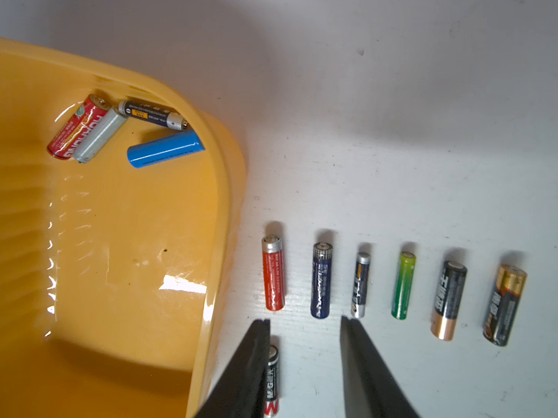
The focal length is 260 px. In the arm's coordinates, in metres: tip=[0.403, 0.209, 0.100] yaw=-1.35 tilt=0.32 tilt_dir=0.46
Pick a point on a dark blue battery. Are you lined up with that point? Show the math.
Dark blue battery: pixel (323, 250)
Where the gripper would land: (311, 247)
Offset right in the image ≈ 0.008 m
Offset up in the image ≈ -0.001 m
Image right, in the arm's axes = (cos(yaw), sin(yaw)) = (cos(-1.35), sin(-1.35)) = (0.219, -0.976)
Image up, in the arm's axes = (-sin(yaw), cos(yaw)) = (0.976, 0.219)
Move = offset right × image right + offset up × image up = 0.008 × (0.219, -0.976) + (-0.001) × (0.976, 0.219) = (0.001, -0.008) m
Goal = tip + move = (0.403, 0.209) + (0.001, -0.008) = (0.404, 0.201) m
Length of the move = √(0.001² + (-0.008)²) = 0.008 m
Lined up (within 0.02 m)? 0.008 < 0.02, so yes
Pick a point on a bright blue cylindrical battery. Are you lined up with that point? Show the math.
Bright blue cylindrical battery: pixel (166, 149)
Where the gripper would land: (311, 247)
Offset right in the image ≈ -0.092 m
Offset up in the image ≈ 0.060 m
Image right, in the arm's axes = (cos(yaw), sin(yaw)) = (cos(-1.35), sin(-1.35)) = (0.219, -0.976)
Image up, in the arm's axes = (-sin(yaw), cos(yaw)) = (0.976, 0.219)
Move = offset right × image right + offset up × image up = -0.092 × (0.219, -0.976) + 0.060 × (0.976, 0.219) = (0.038, 0.103) m
Goal = tip + move = (0.403, 0.209) + (0.038, 0.103) = (0.441, 0.312) m
Length of the move = √(0.038² + 0.103²) = 0.110 m
Lined up (within 0.02 m)? 0.110 ≥ 0.02, so no
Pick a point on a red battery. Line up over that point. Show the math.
Red battery: pixel (94, 107)
Where the gripper would land: (311, 247)
Offset right in the image ≈ -0.138 m
Offset up in the image ≈ 0.084 m
Image right, in the arm's axes = (cos(yaw), sin(yaw)) = (cos(-1.35), sin(-1.35)) = (0.219, -0.976)
Image up, in the arm's axes = (-sin(yaw), cos(yaw)) = (0.976, 0.219)
Move = offset right × image right + offset up × image up = -0.138 × (0.219, -0.976) + 0.084 × (0.976, 0.219) = (0.052, 0.153) m
Goal = tip + move = (0.403, 0.209) + (0.052, 0.153) = (0.455, 0.362) m
Length of the move = √(0.052² + 0.153²) = 0.162 m
Already lined up (within 0.02 m)? 0.162 ≥ 0.02, so no
